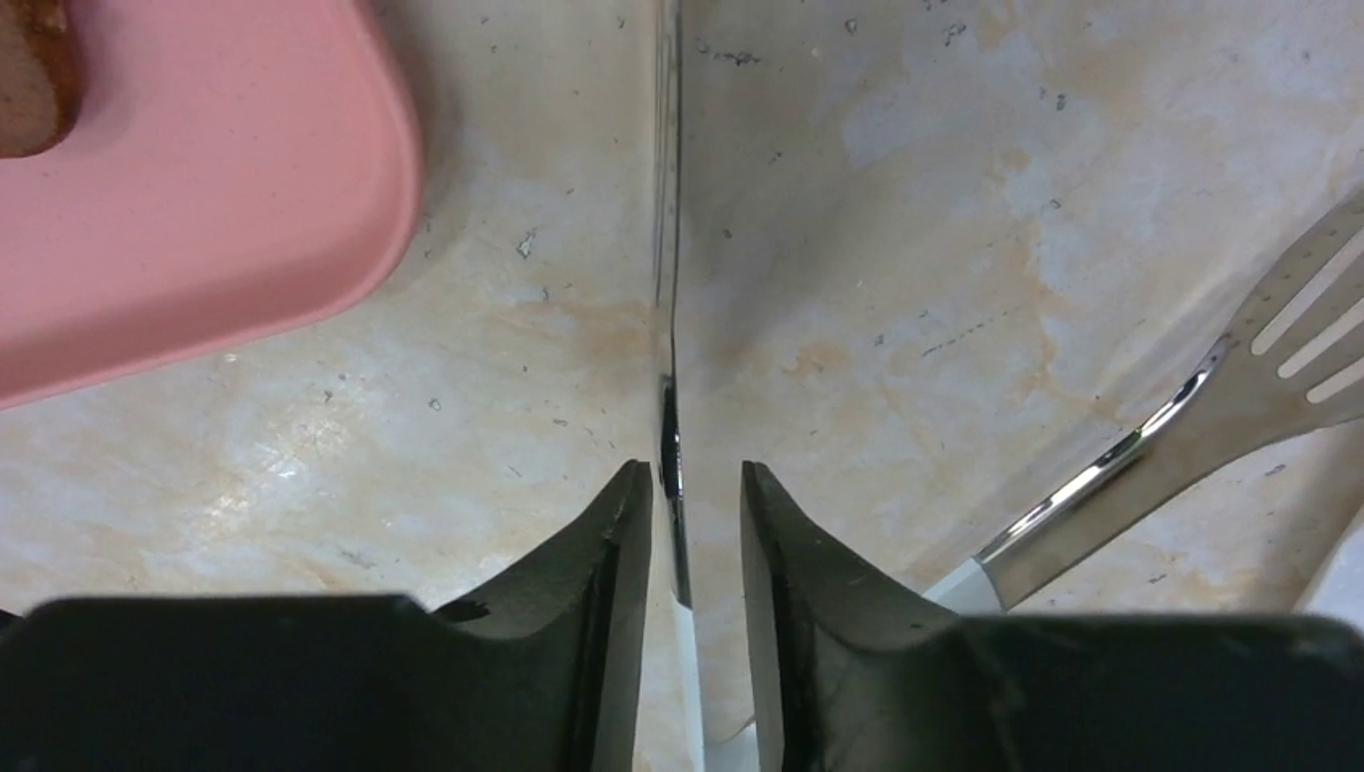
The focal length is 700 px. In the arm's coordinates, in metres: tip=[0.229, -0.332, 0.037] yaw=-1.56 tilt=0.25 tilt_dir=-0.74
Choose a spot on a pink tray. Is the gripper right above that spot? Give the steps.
Pink tray: pixel (193, 193)
Going straight down, the gripper lands at: (675, 402)
Error right in the image: about -0.083 m
Error up in the image: about 0.060 m
Image right, in the arm's axes = (cos(yaw), sin(yaw)) = (cos(-1.56), sin(-1.56)) = (0.011, -1.000)
Image up, in the arm's axes = (-sin(yaw), cos(yaw)) = (1.000, 0.011)
Move = error right * image right + error up * image up = -0.083 * (0.011, -1.000) + 0.060 * (1.000, 0.011) = (0.059, 0.084) m
New position = tip + move = (0.229, -0.332) + (0.059, 0.084) = (0.288, -0.248) m
Length of the move = sqrt(0.059^2 + 0.084^2) = 0.103 m
Lined up (within 0.02 m)? 0.103 >= 0.02, so no
